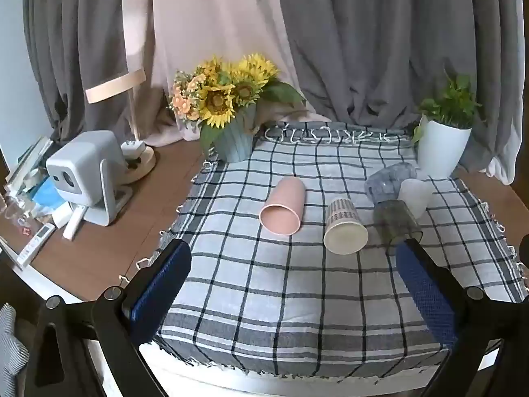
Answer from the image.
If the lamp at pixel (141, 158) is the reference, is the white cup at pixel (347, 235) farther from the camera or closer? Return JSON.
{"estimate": "closer"}
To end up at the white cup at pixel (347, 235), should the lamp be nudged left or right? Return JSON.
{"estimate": "right"}
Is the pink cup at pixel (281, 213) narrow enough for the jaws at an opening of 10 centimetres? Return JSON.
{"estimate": true}
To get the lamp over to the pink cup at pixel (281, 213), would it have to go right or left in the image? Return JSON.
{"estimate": "right"}
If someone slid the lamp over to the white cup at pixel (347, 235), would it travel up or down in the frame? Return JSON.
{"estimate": "down"}
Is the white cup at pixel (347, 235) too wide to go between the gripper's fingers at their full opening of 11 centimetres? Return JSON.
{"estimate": false}
